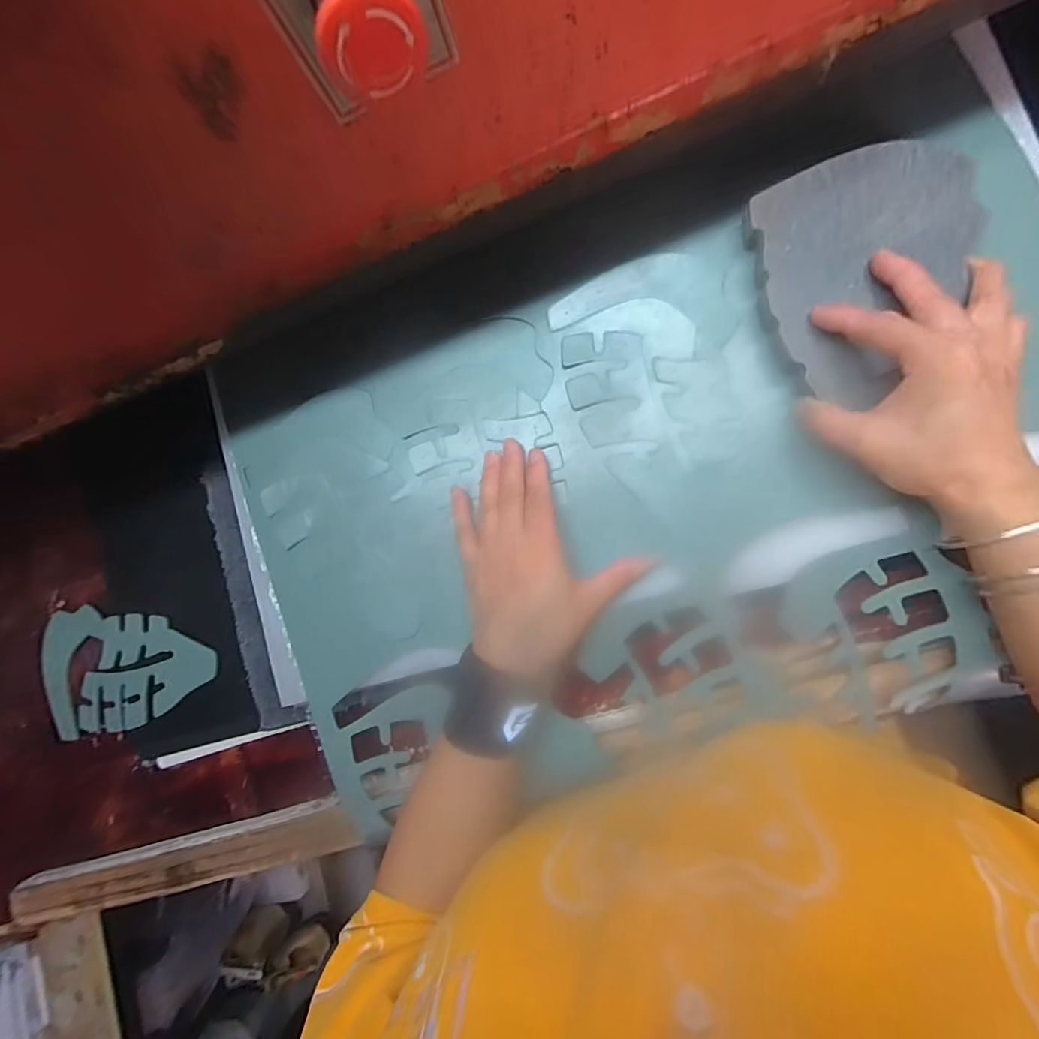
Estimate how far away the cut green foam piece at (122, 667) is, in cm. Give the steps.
Opposite edges: (41, 670), (218, 670)
Real span: about 15.7 cm
Span in the image = 218 - 41 = 177 px
Focal length: about 490 px
Depth = focal length * real span / span in the image = 490 * 15.7 / 177 = 43.5 cm
